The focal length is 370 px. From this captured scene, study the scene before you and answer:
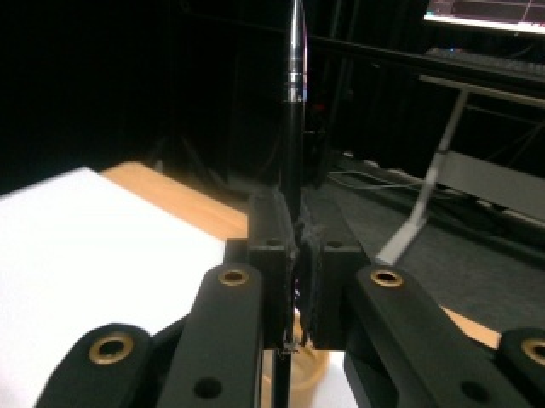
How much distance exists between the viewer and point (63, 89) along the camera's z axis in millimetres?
1104

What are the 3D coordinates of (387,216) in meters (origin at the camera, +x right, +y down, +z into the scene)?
(0.549, 0.062, 1.813)

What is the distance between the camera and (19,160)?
1051mm

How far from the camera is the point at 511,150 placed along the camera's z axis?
1.616 meters

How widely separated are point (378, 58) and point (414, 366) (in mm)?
1087

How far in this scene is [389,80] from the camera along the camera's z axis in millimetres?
2042

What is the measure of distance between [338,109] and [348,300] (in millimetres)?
1578

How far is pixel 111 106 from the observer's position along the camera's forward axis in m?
1.285

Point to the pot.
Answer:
[300,361]

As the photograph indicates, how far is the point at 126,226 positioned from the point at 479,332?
0.451 metres

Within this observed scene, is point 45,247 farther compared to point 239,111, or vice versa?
point 239,111

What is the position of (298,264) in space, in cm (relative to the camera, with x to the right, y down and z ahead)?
(0.6, 1.4, 8.3)

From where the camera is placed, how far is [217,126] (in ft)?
5.088

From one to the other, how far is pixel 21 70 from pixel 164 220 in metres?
0.808

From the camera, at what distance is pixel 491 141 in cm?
162.3

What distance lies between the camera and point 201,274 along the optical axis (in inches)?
17.01

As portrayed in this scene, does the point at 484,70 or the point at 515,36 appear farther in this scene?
the point at 515,36

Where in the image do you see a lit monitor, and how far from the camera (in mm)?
(520, 17), 1290 mm

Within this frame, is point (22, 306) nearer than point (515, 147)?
Yes

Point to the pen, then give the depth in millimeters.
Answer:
(292, 128), 99 millimeters
